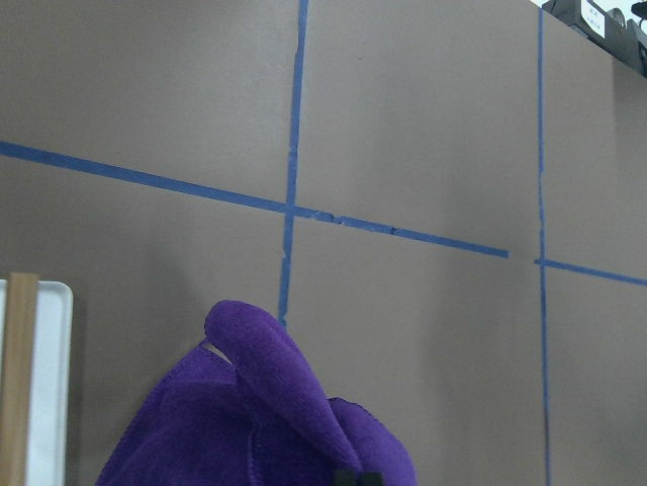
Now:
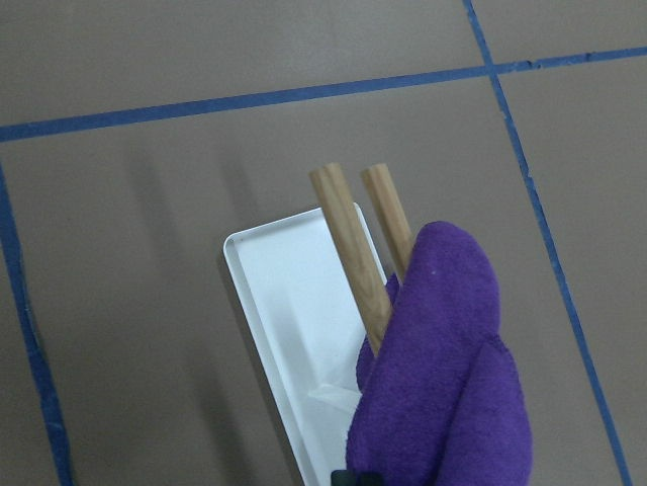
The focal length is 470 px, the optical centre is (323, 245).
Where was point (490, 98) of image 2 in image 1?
[277, 235]
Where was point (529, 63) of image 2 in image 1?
[331, 216]
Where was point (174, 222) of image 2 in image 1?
out of view
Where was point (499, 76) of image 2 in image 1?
[296, 218]
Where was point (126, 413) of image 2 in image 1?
out of view
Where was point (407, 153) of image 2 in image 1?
[163, 256]
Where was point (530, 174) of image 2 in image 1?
[285, 317]
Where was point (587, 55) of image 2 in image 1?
[393, 228]
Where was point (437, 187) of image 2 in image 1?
[179, 299]
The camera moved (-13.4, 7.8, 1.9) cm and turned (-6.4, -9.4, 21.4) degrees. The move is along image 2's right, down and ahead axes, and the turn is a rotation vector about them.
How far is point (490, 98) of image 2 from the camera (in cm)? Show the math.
In image 1: (277, 235)
Lens distortion: small
Without the rotation = (277, 235) rotated by (6.4, 9.4, -21.4) degrees = (342, 187)
Disparity in x = 342 - 490 = -148 px
Pixels from centre = 342 - 323 = 19 px
Depth = (focal length × move right - pixels from centre × move ahead) / disparity = (470 × (-13.4) - 19 × 1.9) / (-148) = (-6298 - 36.1) / (-148) = -6334.1 / (-148) = 42.8 cm
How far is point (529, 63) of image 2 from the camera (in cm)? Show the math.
In image 1: (331, 216)
Lens distortion: small
Without the rotation = (331, 216) rotated by (6.4, 9.4, -21.4) degrees = (386, 148)
Disparity in x = 386 - 529 = -143 px
Pixels from centre = 386 - 323 = 63 px
Depth = (focal length × move right - pixels from centre × move ahead) / disparity = (470 × (-13.4) - 63 × 1.9) / (-143) = (-6298 - 119.7) / (-143) = -6417.7 / (-143) = 44.9 cm
